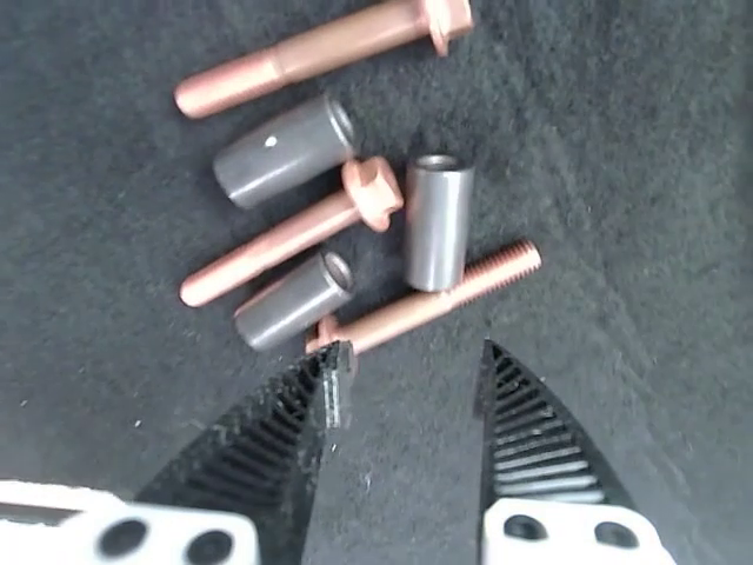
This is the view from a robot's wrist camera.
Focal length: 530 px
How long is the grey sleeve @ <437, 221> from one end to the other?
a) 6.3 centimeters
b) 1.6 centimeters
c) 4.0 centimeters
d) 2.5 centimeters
c
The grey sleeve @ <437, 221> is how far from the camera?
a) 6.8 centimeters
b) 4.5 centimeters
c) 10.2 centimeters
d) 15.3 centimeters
d
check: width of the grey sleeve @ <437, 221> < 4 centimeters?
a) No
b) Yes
b
